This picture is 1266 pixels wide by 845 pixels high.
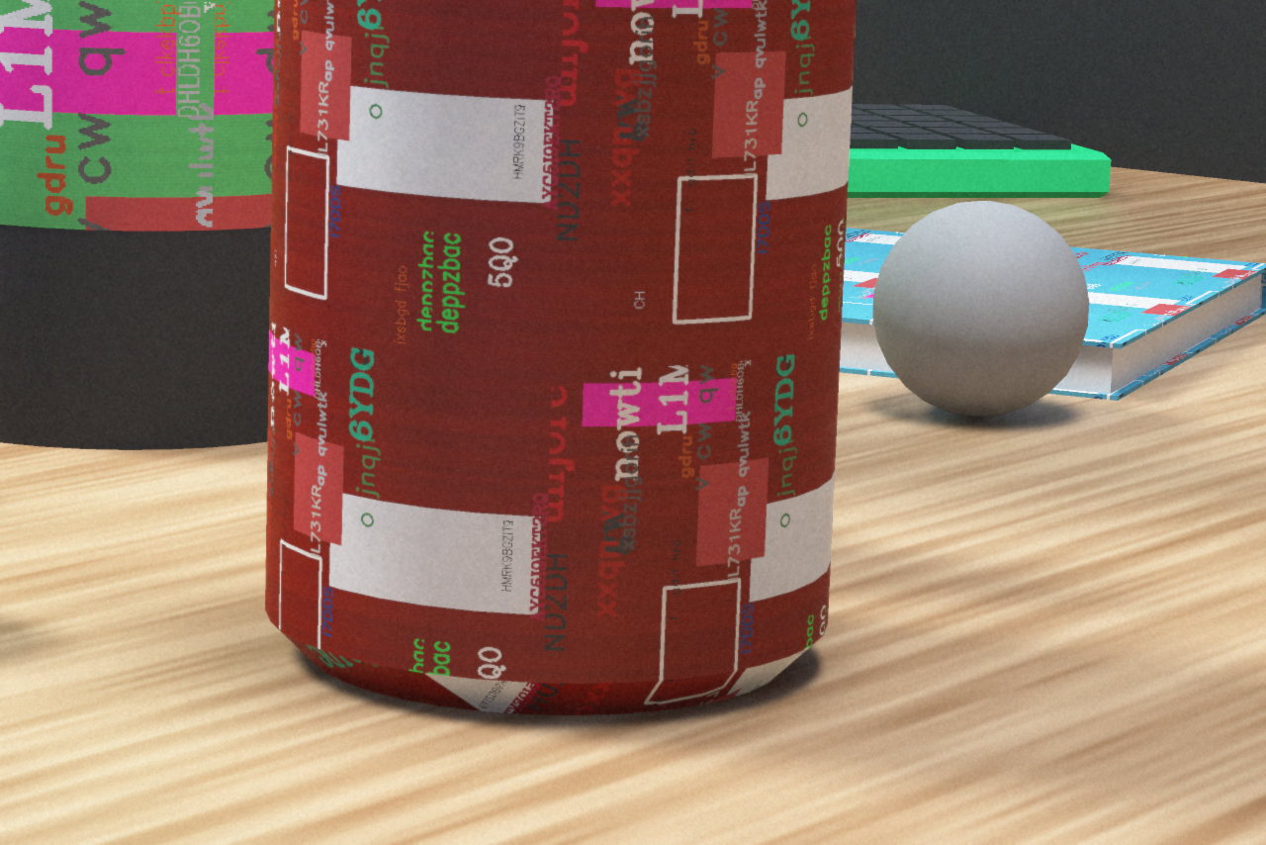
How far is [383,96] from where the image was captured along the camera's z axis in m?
0.446

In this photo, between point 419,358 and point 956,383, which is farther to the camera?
point 956,383

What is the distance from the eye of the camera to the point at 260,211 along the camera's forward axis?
62.9 centimetres

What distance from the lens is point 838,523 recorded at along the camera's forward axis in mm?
586

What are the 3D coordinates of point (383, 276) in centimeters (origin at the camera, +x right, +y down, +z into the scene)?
(-3.2, -1.9, 45.0)

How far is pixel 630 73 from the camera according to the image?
17.31 inches

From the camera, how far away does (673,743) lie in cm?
44.9

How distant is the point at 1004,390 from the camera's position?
26.55 inches

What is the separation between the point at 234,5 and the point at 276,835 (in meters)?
0.249

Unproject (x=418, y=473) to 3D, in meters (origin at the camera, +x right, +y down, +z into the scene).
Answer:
(-0.028, 0.007, 0.452)

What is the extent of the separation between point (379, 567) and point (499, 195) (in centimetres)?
5.3

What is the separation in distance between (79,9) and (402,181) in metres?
0.184

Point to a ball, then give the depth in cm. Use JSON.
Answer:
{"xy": [980, 309], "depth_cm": 66.6}

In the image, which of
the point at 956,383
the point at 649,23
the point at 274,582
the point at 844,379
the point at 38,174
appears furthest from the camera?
the point at 844,379

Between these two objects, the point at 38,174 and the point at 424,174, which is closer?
the point at 424,174

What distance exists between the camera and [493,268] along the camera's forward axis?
44.4cm

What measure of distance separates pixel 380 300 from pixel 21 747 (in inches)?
2.89

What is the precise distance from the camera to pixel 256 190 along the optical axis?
0.628 metres
